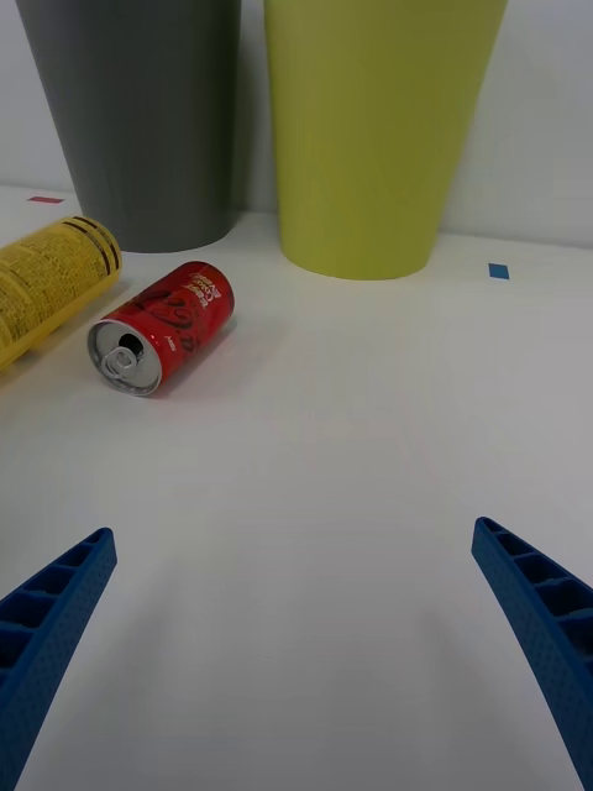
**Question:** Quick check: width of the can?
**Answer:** 2.0 inches.

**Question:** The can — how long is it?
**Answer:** 4.3 inches.

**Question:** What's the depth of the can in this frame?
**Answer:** 11.4 inches.

